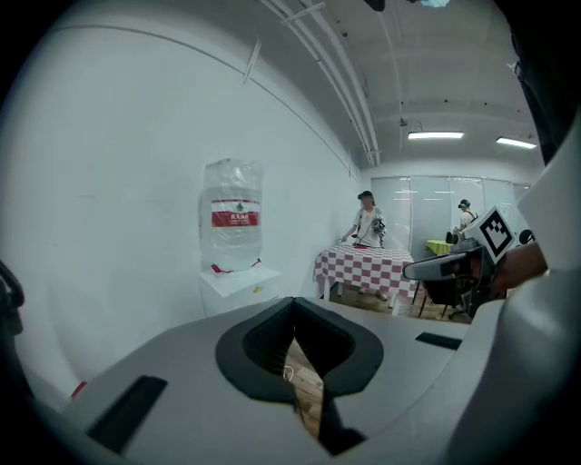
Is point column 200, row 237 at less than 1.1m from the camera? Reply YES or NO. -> YES
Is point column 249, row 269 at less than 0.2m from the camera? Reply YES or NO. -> NO
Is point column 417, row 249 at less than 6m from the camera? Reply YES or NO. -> YES
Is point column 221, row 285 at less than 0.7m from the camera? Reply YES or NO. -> YES
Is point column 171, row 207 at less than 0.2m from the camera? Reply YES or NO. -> NO
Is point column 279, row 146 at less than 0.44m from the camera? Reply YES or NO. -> NO
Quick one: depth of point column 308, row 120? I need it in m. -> 1.203
